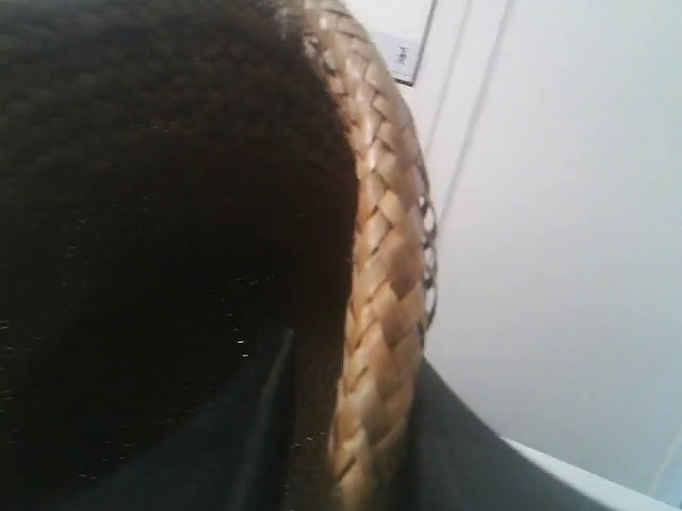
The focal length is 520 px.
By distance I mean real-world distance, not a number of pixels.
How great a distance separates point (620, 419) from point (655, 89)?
2.126 feet

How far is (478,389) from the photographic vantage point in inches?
45.27

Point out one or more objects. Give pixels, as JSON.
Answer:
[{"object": "small wall plate", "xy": [400, 53]}]

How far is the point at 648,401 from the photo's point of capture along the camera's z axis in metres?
1.05

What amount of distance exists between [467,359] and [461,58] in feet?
2.04

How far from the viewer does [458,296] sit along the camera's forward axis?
43.49 inches

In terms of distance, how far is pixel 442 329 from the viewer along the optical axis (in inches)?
44.76

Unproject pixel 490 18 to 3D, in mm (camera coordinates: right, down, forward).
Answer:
(270, -382, 946)

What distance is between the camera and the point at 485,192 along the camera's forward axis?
3.371ft

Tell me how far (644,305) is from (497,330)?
0.27 meters

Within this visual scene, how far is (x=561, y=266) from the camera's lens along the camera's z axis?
40.30 inches

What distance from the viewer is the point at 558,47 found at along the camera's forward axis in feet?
3.04

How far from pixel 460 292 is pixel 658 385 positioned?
0.41 metres

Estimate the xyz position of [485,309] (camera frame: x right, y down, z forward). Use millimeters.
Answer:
(303, 160, 1094)

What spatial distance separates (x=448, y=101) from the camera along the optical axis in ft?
3.29
